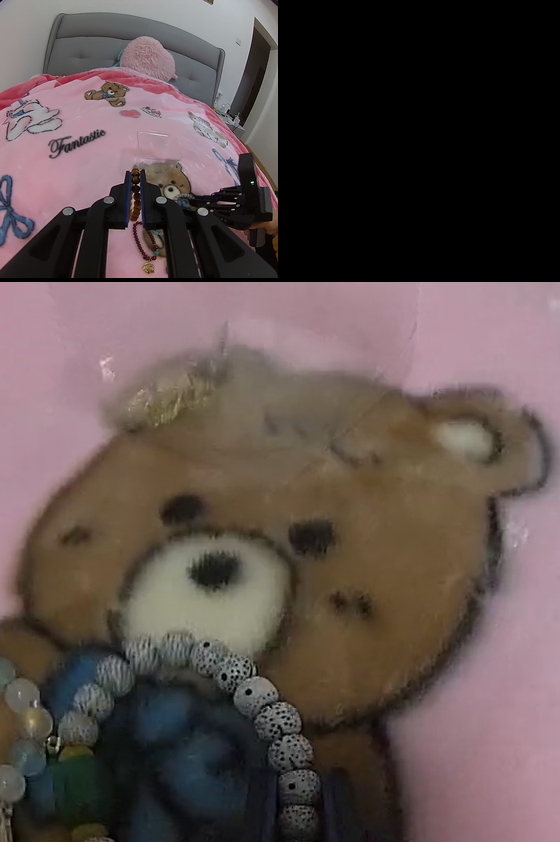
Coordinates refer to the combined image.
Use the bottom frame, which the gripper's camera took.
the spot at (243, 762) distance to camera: 122 millimeters
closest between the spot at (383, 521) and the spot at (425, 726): the spot at (425, 726)
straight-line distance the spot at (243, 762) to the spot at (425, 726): 37 millimeters
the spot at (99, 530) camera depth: 165 millimeters
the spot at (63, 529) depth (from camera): 167 millimeters
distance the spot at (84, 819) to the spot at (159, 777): 18 millimeters
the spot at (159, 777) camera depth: 122 millimeters
